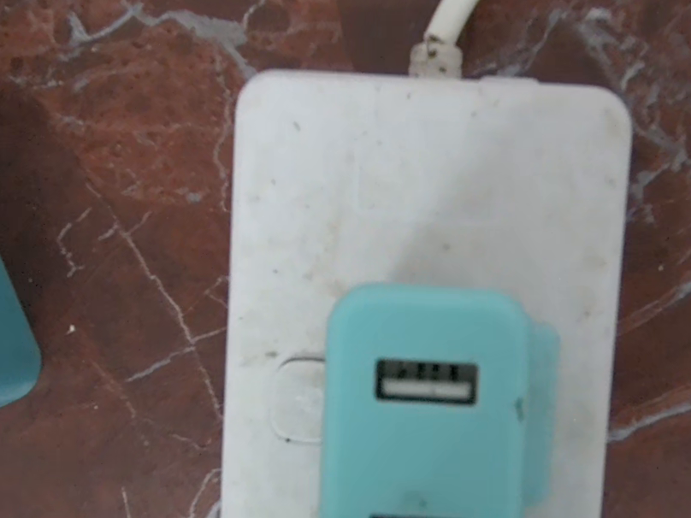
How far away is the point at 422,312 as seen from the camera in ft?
0.23

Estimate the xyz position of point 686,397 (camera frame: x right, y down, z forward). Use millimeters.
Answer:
(84, 32, 132)

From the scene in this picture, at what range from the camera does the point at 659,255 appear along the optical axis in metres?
0.14

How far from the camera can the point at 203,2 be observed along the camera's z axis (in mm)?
157

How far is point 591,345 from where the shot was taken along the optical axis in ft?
0.35

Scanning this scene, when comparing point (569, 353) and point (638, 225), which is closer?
point (569, 353)

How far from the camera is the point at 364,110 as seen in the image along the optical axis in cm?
11.7

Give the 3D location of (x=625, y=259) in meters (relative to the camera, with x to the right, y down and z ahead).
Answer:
(0.069, 0.000, 0.137)

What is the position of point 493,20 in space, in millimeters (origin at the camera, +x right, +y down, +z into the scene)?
(37, -53, 145)

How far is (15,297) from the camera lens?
16.0 centimetres

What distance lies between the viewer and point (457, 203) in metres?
0.11

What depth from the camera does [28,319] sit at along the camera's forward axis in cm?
15.9

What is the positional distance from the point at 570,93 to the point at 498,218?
26 mm

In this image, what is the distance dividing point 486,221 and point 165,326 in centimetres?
8.7

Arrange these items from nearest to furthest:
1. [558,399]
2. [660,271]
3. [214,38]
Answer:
[558,399], [660,271], [214,38]

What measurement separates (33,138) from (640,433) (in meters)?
0.17

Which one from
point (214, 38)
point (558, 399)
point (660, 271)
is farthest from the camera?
point (214, 38)

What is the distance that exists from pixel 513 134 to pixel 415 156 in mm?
19

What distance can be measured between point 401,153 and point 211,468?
90 mm

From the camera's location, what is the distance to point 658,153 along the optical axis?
0.14m

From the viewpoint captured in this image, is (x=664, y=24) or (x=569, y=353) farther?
(x=664, y=24)

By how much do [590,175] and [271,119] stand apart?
0.06 meters
